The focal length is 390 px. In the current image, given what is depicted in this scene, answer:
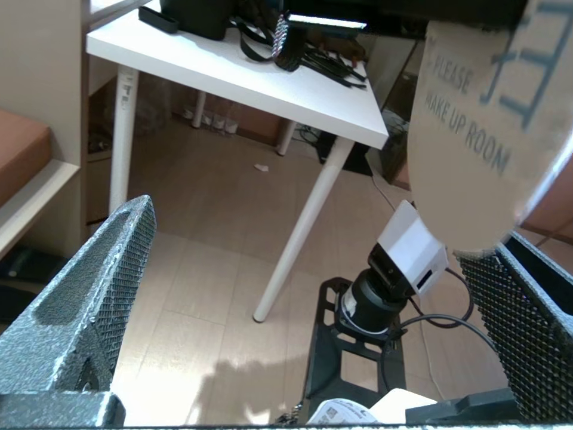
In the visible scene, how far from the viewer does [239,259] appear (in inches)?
53.67

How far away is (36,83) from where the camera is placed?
726 millimetres

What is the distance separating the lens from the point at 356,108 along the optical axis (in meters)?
0.79

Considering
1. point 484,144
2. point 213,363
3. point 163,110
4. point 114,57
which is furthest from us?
point 163,110

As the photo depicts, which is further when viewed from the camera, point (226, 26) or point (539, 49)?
point (226, 26)

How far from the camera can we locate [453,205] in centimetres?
12.4

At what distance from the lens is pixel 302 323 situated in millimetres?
1263

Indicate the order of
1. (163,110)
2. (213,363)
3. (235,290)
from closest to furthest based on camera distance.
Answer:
(213,363)
(235,290)
(163,110)

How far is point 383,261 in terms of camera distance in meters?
0.54

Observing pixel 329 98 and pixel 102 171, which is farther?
pixel 102 171

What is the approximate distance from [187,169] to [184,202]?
20.7cm

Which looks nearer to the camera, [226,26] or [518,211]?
[518,211]

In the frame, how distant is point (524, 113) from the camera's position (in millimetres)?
89

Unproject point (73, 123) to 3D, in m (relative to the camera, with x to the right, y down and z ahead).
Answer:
(-0.445, -0.190, 0.780)

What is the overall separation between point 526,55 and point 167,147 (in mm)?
1733

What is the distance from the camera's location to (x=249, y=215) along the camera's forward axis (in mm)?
1549

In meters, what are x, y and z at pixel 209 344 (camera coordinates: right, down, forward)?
(-0.225, 0.368, 1.088)

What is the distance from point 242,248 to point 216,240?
3.71 inches

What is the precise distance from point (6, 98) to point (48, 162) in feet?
0.47

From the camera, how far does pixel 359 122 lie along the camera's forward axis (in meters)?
0.74

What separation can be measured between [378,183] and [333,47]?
3.987 feet

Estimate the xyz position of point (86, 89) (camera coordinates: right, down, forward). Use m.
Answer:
(-0.406, -0.253, 0.759)

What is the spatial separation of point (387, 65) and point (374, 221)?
92.2 cm
